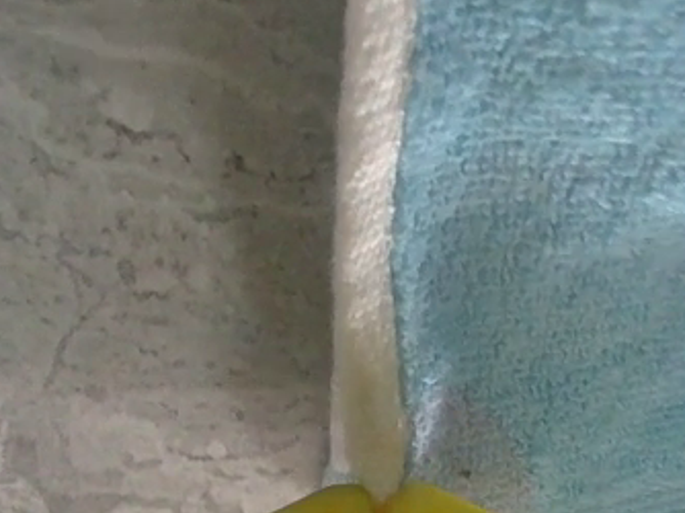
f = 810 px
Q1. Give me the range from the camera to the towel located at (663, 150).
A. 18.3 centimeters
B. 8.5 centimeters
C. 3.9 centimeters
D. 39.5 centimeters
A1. B.

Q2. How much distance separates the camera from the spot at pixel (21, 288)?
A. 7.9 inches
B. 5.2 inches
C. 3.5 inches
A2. C.

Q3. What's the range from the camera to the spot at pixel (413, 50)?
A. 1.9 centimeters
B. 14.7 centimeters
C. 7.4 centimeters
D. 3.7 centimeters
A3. C.

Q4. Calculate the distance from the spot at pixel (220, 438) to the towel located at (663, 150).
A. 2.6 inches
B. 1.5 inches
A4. A.

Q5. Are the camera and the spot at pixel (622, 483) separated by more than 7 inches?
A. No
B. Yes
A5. A.

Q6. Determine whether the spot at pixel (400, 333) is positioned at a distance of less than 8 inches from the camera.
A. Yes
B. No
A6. A.

